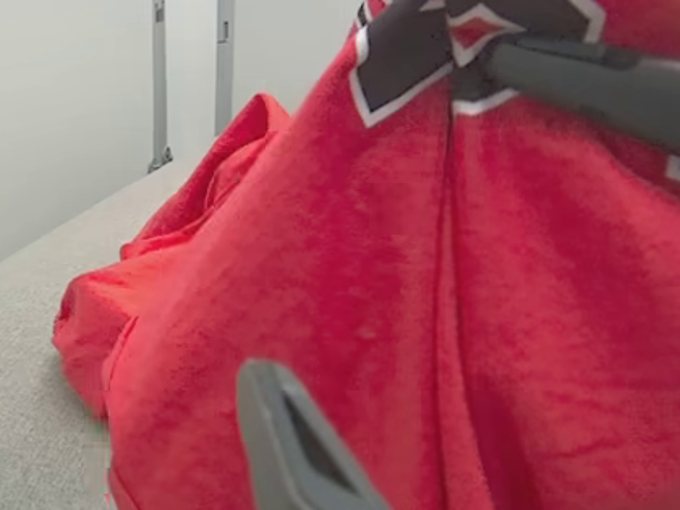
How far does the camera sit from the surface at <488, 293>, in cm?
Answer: About 19.2 centimetres
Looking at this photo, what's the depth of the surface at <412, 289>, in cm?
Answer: About 19.3 centimetres
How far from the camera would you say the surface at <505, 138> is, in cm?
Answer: About 19.5 centimetres
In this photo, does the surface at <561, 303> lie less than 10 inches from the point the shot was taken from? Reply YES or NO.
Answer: YES
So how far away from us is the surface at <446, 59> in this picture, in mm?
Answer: About 194 millimetres
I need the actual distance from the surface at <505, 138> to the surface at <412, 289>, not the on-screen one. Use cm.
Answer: About 3.9 centimetres
